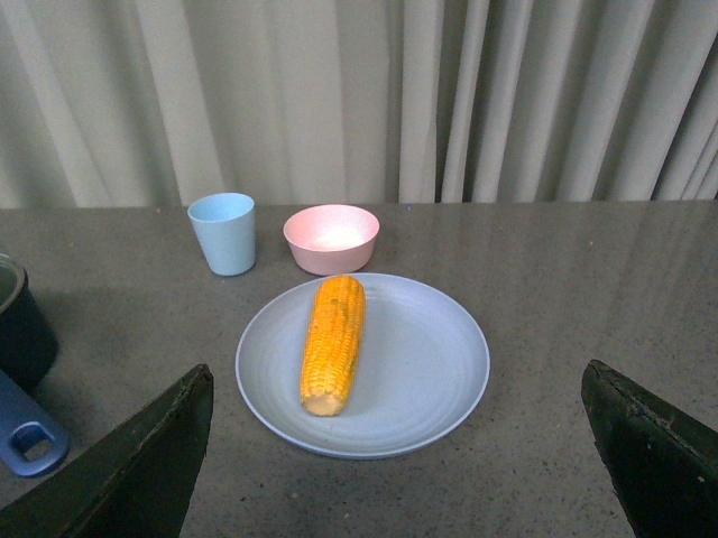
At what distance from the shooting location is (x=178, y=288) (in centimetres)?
52.8

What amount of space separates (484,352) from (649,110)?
19.44 inches

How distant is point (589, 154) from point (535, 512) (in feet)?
1.818

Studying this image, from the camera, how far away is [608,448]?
90 millimetres

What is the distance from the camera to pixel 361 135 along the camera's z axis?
65.9cm

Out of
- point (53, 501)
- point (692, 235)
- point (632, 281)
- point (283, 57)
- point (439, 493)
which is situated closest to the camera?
point (53, 501)

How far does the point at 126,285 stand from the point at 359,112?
0.386 metres

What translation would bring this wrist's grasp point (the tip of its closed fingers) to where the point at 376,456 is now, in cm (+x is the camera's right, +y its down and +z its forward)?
(0.4, 10.8, 21.8)

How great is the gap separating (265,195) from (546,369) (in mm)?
506

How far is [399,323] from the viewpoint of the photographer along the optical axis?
46.2 cm

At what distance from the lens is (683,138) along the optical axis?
0.652m

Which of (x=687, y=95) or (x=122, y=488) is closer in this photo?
(x=122, y=488)

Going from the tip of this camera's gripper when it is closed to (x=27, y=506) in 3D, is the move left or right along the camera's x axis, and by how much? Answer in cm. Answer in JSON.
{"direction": "left", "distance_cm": 5.3}

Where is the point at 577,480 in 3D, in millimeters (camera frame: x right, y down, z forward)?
(160, 152, 325)

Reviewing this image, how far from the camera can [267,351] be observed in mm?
418

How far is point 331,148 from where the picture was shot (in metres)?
0.657

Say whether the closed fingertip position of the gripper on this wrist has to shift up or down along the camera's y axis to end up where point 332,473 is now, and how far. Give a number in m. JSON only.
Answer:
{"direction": "down", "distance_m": 0.126}

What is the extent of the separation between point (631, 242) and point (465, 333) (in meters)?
0.345

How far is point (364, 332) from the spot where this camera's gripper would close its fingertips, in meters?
0.352

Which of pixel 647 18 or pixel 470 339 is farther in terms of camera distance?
pixel 647 18

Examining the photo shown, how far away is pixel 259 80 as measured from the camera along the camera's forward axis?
0.626 m

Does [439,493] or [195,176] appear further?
[195,176]

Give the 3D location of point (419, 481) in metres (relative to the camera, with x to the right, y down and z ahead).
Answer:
(0.044, 0.152, 0.325)

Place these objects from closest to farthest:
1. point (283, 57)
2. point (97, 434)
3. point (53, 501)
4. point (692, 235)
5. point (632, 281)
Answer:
point (53, 501)
point (97, 434)
point (632, 281)
point (283, 57)
point (692, 235)

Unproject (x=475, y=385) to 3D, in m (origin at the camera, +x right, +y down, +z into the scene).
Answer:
(0.097, 0.093, 0.374)

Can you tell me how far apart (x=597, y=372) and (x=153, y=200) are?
75.5cm

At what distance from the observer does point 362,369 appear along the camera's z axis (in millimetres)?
410
